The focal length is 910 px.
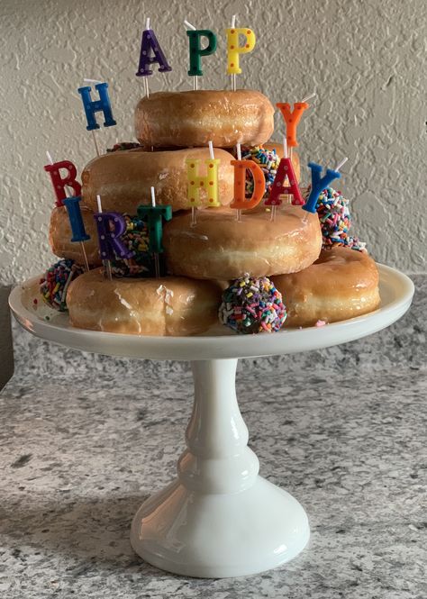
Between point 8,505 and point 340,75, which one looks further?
point 340,75

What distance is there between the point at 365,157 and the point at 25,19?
1.75 feet

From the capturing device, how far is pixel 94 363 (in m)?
1.41

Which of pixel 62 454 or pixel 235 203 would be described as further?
pixel 62 454

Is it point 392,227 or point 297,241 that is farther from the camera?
point 392,227

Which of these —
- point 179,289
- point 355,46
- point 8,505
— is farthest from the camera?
point 355,46

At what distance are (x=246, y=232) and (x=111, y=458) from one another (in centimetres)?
48

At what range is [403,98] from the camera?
131 centimetres

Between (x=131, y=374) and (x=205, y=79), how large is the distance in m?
0.46

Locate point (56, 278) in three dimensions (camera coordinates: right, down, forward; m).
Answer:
(-0.15, -0.02, 0.87)

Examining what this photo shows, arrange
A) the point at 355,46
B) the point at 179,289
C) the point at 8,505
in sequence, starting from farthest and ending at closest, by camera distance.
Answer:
the point at 355,46 > the point at 8,505 > the point at 179,289

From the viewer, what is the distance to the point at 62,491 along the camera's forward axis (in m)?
1.06

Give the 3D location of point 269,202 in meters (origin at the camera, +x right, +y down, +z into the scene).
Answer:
(0.05, -0.09, 0.82)

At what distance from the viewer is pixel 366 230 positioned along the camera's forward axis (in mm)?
1364

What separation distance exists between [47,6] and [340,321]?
756 millimetres

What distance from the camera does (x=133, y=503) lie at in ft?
3.36

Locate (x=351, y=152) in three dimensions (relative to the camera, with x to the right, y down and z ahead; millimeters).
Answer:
(204, -216, 1335)

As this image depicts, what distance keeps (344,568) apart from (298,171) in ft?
1.31

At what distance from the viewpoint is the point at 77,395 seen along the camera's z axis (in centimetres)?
135

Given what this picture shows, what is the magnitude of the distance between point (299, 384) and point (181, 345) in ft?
2.18

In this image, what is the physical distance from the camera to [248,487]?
3.02ft

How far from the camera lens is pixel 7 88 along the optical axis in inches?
52.6

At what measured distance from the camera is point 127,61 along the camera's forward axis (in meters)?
1.32
